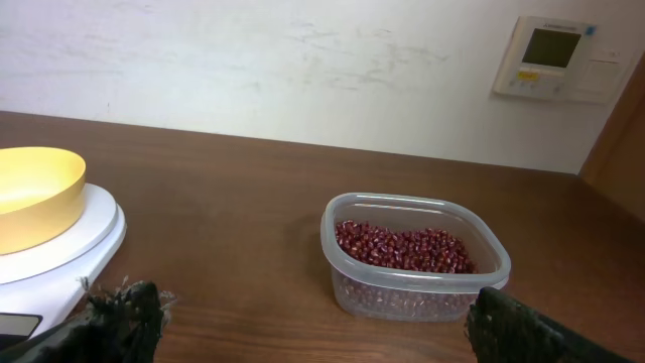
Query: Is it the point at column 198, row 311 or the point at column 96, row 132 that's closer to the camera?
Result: The point at column 198, row 311.
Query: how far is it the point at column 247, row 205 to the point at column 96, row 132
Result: Around 0.335 m.
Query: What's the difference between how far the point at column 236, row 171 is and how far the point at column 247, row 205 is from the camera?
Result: Around 0.071 m.
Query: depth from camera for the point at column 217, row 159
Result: Around 0.527 m.
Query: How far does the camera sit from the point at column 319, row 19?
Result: Around 0.520 m.
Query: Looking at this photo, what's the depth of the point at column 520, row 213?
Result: Around 0.500 m.
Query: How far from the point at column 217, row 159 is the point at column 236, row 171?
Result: Around 0.052 m.
